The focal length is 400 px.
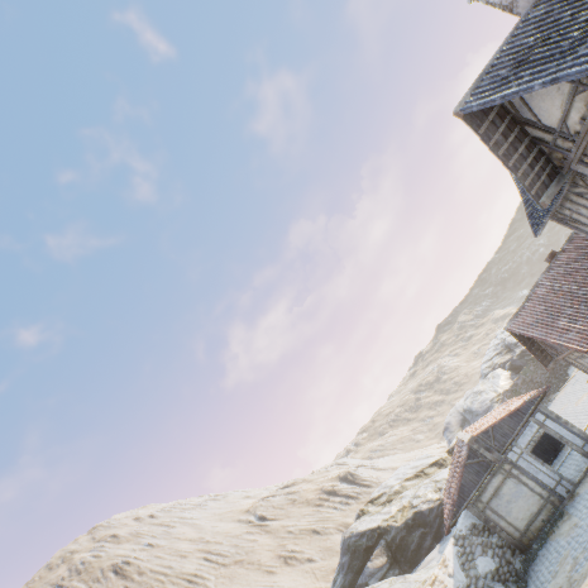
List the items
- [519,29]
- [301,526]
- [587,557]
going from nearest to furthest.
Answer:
[519,29]
[587,557]
[301,526]

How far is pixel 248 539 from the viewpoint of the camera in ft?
190

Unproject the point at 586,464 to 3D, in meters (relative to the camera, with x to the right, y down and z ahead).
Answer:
(12.78, 7.48, 16.42)

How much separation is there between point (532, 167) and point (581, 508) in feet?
42.9

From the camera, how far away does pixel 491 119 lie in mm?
10929

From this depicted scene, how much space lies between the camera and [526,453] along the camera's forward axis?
17103 mm

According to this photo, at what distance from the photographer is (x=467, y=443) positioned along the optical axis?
59.3 feet

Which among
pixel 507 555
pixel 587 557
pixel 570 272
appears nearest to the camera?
pixel 587 557

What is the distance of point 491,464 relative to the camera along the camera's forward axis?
57.2ft

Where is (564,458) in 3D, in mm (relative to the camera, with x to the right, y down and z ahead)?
(14149, 8614, 19715)

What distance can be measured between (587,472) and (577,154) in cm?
1357

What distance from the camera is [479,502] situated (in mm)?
17177

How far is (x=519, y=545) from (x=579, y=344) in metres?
9.00

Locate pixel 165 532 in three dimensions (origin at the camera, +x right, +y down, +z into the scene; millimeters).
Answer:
(-21990, 41552, 68808)

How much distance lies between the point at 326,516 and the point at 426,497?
31.2 meters

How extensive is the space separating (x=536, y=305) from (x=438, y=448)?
171ft

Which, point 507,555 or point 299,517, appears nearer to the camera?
point 507,555

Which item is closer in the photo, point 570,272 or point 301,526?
point 570,272

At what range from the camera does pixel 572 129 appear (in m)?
10.2

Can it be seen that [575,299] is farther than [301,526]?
No

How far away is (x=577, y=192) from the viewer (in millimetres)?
13210

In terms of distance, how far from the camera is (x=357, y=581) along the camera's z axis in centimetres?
2753

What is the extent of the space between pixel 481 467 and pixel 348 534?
16140 mm
